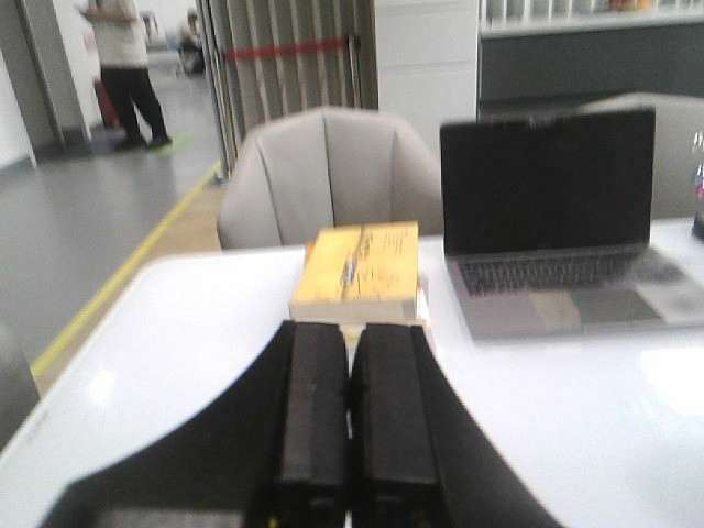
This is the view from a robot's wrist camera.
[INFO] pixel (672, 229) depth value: 864mm
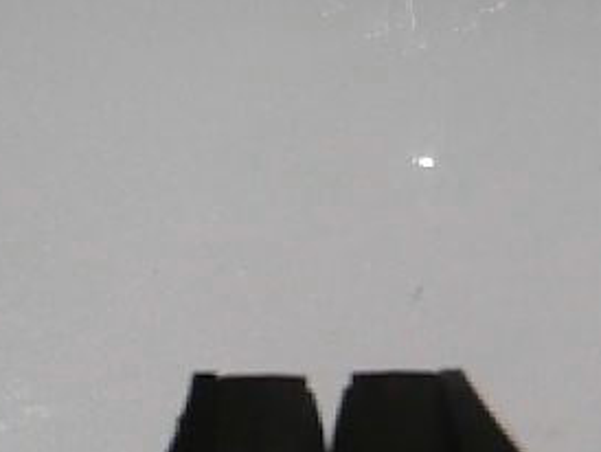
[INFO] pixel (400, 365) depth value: 323mm
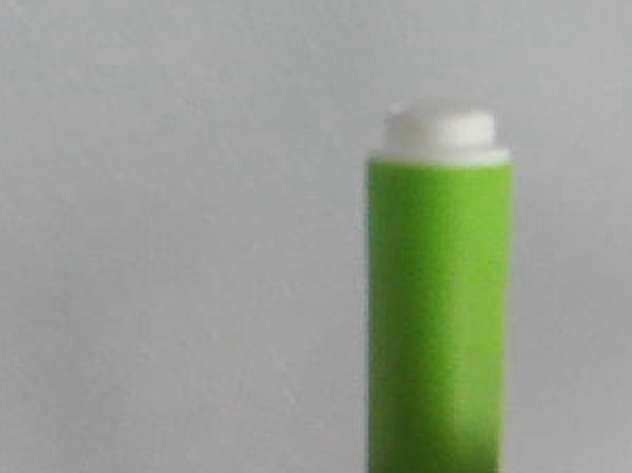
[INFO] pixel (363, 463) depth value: 206mm
